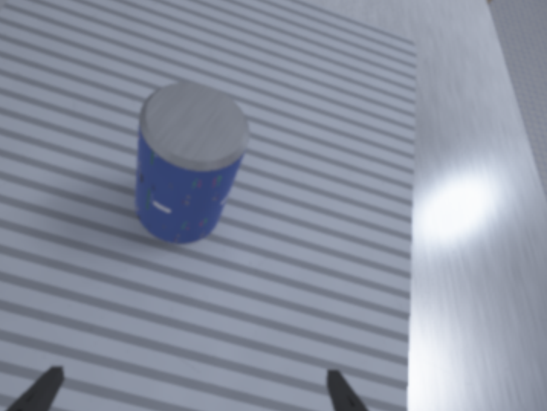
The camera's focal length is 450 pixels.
in gripper frame, up/down to the can? -> 0.050 m up
Should you shift left or right to be lined up with the can? -> left
does the tool need to go right to center on pixel 190,262 -> no
How far are the tips of the gripper jaws from pixel 25,246? -> around 0.248 m
